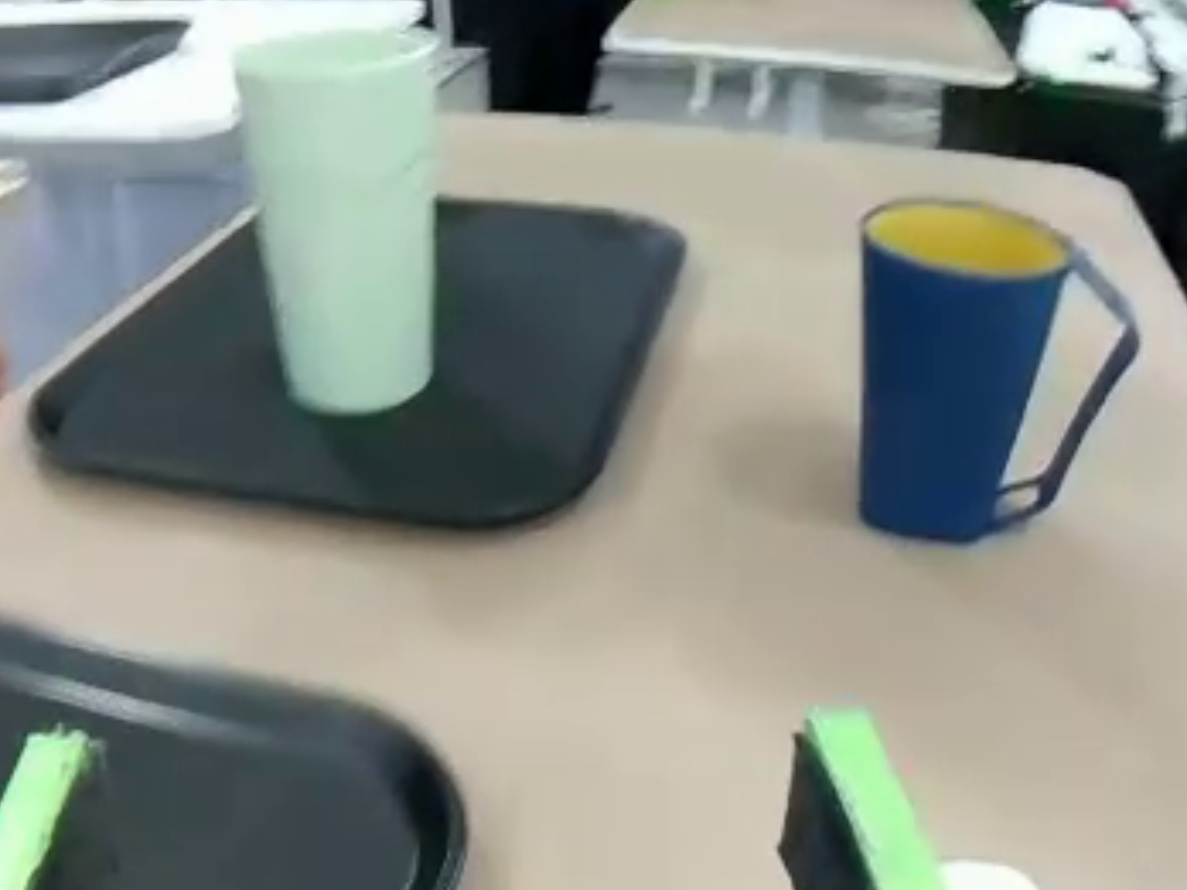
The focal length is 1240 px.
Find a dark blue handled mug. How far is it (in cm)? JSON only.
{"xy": [963, 281], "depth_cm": 38.8}
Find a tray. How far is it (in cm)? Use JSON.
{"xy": [288, 826], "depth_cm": 34.0}
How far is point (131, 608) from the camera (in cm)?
43.7
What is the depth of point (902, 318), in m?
0.41
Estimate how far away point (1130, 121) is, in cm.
161.0
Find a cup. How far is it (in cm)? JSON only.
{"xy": [332, 104], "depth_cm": 47.4}
